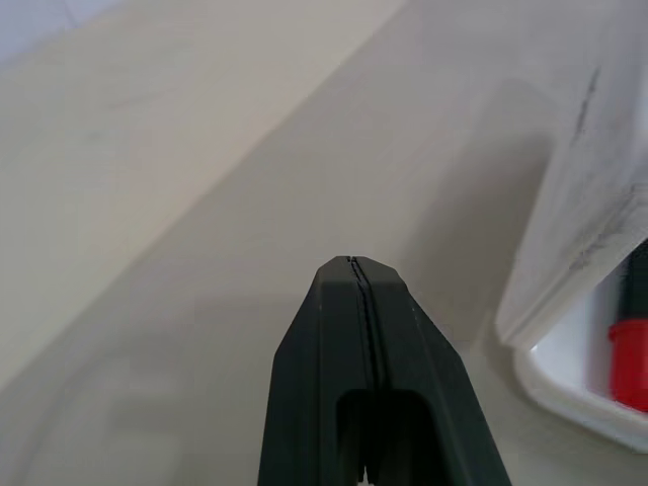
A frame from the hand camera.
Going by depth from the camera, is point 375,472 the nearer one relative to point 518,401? Yep.
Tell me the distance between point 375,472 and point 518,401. About 97 millimeters.
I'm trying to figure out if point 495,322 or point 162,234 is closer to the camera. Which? Point 495,322.
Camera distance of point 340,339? About 63 millimeters.
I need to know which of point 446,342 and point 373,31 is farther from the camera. Point 373,31.
